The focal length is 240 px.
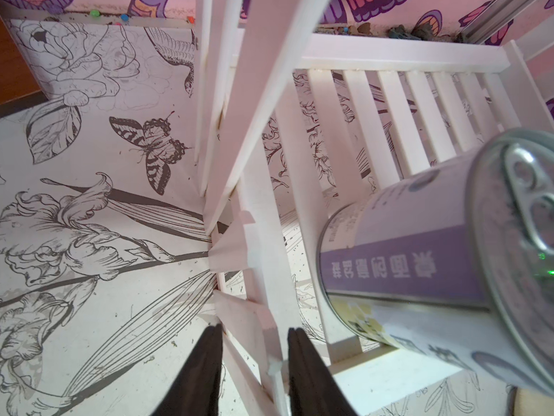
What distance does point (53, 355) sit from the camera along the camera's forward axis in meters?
0.184

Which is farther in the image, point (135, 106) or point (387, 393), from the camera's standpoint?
point (135, 106)

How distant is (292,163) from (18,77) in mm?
278

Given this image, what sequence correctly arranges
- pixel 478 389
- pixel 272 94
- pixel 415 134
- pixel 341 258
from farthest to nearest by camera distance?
pixel 478 389
pixel 415 134
pixel 341 258
pixel 272 94

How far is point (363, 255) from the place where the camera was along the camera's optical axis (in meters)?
0.107

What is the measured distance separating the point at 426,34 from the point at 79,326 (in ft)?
2.145

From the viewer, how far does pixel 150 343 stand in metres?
0.210

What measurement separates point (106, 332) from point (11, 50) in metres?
0.269

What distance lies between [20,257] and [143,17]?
0.290 meters

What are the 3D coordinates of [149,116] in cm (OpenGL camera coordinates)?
(-14.2, 9.5, -25.4)

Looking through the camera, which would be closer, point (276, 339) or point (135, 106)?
point (276, 339)

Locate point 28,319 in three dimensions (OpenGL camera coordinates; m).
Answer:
(-0.206, -0.087, -0.183)

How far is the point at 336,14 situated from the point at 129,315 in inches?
18.60

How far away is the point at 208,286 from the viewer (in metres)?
0.237

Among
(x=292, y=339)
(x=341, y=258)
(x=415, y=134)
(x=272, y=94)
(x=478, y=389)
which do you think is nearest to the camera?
(x=272, y=94)

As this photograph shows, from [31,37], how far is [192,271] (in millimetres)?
290

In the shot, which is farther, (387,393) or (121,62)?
(121,62)

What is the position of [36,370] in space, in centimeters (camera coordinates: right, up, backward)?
(-19.3, -12.2, -17.8)

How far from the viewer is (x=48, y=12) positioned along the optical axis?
0.812 feet

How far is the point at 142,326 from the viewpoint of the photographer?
0.689 feet

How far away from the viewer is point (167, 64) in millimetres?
275

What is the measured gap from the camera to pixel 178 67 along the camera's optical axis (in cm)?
27.9

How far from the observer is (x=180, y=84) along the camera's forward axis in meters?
0.275
